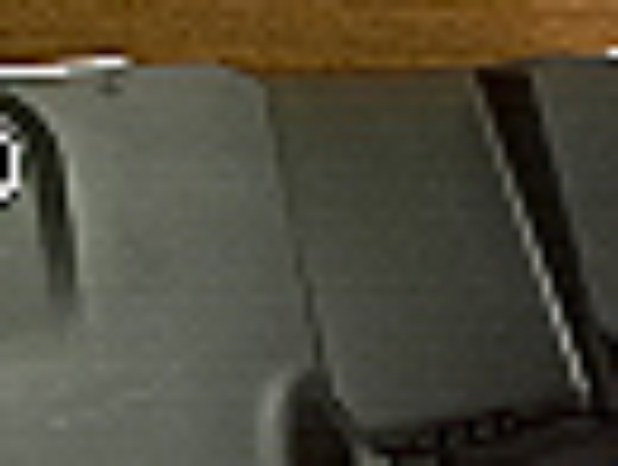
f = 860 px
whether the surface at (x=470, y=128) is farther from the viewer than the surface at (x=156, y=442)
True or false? True
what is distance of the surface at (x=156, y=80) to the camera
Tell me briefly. Depth: 496 millimeters.
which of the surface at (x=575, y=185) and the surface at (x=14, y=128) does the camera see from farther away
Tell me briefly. The surface at (x=575, y=185) is further.
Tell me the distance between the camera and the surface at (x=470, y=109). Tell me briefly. Roughly 628 millimeters from the viewpoint.
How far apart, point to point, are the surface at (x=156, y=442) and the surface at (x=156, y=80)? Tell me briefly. Straight line: 204 millimeters.
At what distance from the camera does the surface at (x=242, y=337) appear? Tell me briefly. Close to 465 millimeters.
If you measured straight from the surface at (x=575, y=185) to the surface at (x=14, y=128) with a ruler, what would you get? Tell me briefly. Roughly 354 millimeters in a straight line.
